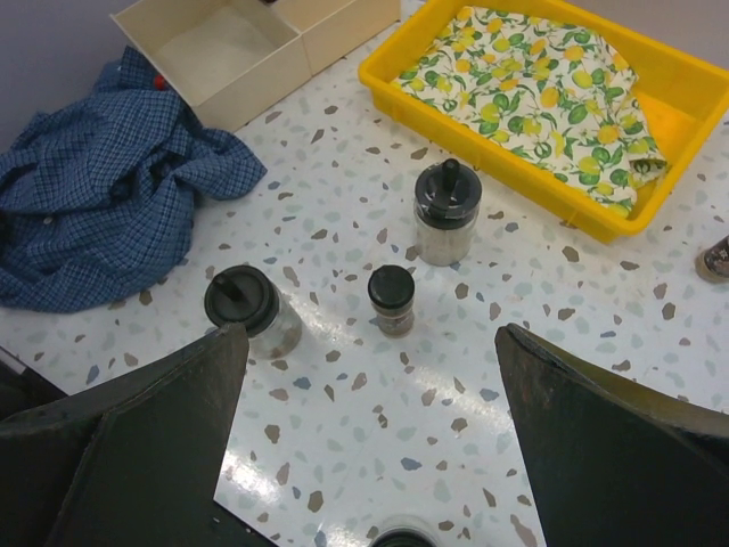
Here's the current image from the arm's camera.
**Find the depth of the surface at (0, 386). Answer in m.**
0.451

**What's farther from the viewpoint: the surface at (525, 350) or the surface at (7, 358)?**
surface at (7, 358)

**Depth reading at the surface at (169, 452), in m?**
0.095

**depth of the surface at (256, 89) relative to the surface at (645, 496), how much more
Answer in m.**
0.504

**Looking at this photo, what's the depth of the surface at (47, 117), in m?**
0.557

**distance from the surface at (256, 89) to the surface at (47, 117), in m?**
0.265

**Determine the distance from the surface at (0, 386) to the surface at (169, 452). Answer in m.**
0.495

